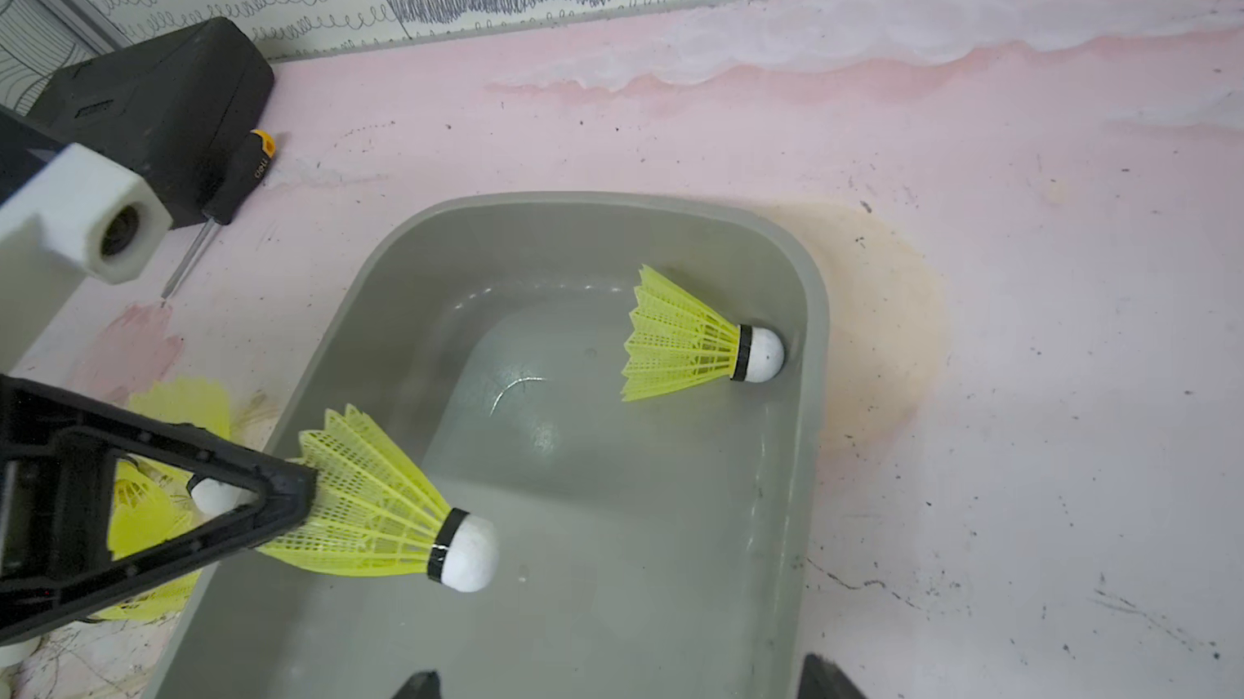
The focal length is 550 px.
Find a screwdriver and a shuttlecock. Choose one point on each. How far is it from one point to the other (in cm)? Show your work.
Screwdriver: at (251, 157), depth: about 47.8 cm
Shuttlecock: at (381, 524), depth: about 19.4 cm
Difference in the image plane: about 33.1 cm
Depth difference = 47.8 - 19.4 = 28.4 cm
Total distance = sqrt(difference in the image plane^2 + depth difference^2) = sqrt(33.1^2 + 28.4^2) = 43.6 cm
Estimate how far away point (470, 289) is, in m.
0.35
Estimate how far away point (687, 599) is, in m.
0.25
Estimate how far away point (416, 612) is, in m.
0.28
